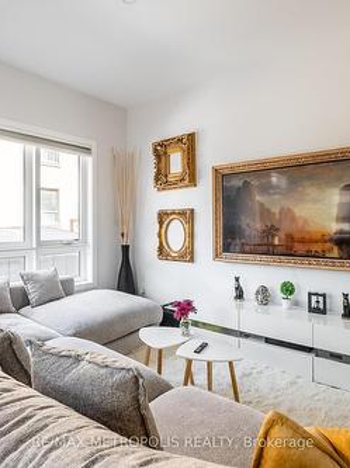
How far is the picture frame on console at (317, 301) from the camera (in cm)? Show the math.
Opposite edges: (317, 292), (317, 314)
True size ≈ 19.4 cm
Size in the image = 314 - 292 = 22 px
Focal length ≈ 310 px
Distance = focal length · true size / size in the image = 310 · 19.4 / 22 = 273.4 cm
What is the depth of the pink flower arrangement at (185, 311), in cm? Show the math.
Opposite edges: (172, 309), (196, 309)
True size ≈ 18.9 cm
Size in the image = 196 - 172 = 24 px
Distance = focal length · true size / size in the image = 310 · 18.9 / 24 = 244.1 cm
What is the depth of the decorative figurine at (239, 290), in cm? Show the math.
Opposite edges: (237, 276), (239, 301)
True size ≈ 26.0 cm
Size in the image = √((239 - 237)² + (301 - 276)²) = 25 px
Distance = focal length · true size / size in the image = 310 · 26.0 / 25 = 322.4 cm
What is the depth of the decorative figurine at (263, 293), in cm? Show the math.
Opposite edges: (262, 284), (262, 305)
True size ≈ 20.5 cm
Size in the image = 305 - 284 = 21 px
Distance = focal length · true size / size in the image = 310 · 20.5 / 21 = 302.6 cm
